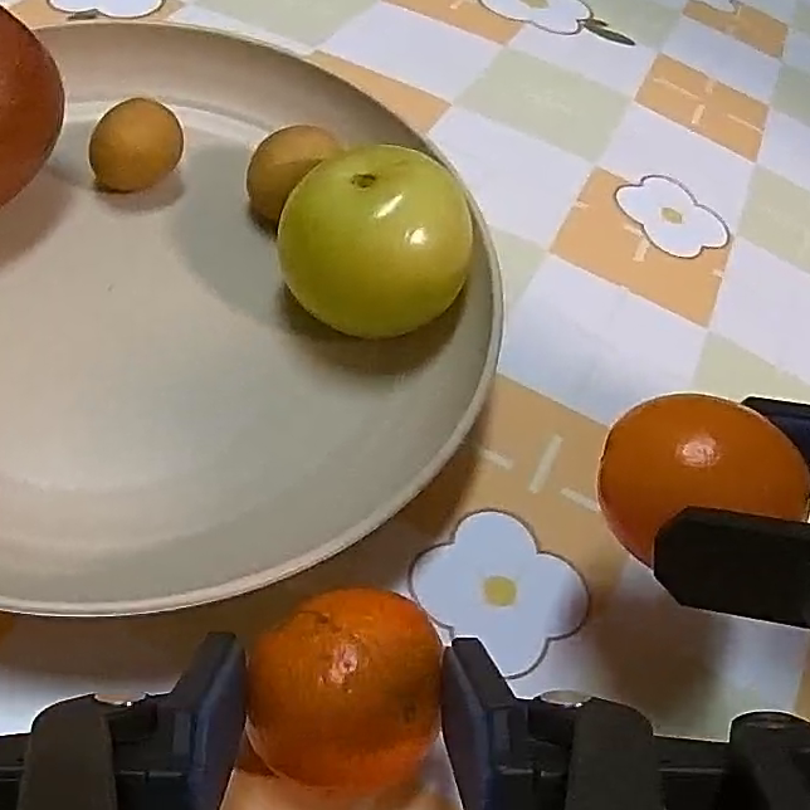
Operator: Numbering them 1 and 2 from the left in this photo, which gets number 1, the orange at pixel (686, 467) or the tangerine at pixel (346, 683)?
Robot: the tangerine
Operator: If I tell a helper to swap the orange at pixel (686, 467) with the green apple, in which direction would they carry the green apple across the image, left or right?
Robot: right
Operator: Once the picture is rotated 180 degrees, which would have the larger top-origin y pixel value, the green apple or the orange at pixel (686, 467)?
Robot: the green apple
